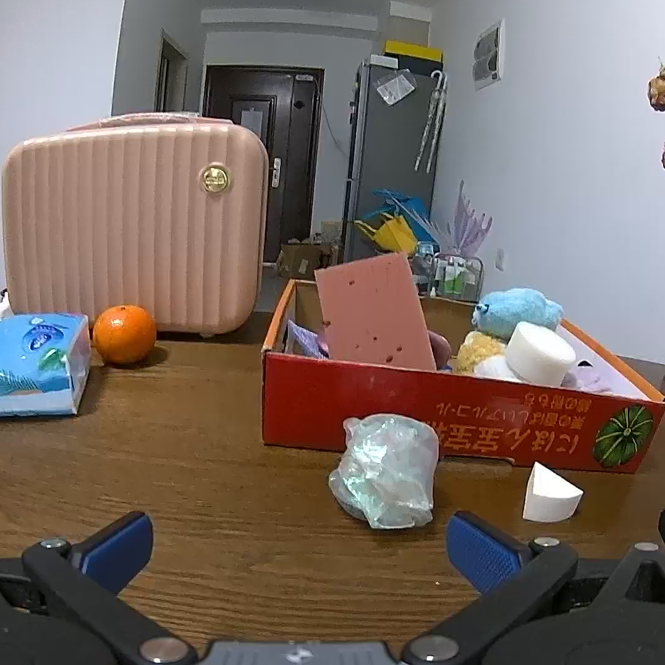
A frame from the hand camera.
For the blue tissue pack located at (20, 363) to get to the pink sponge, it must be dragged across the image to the right.
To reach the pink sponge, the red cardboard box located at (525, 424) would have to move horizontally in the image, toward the left.
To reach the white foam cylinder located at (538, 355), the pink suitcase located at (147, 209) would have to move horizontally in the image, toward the right.
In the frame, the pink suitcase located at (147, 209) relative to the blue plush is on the left.
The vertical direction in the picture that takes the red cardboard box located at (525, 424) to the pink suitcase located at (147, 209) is up.
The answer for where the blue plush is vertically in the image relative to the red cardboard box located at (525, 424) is up.
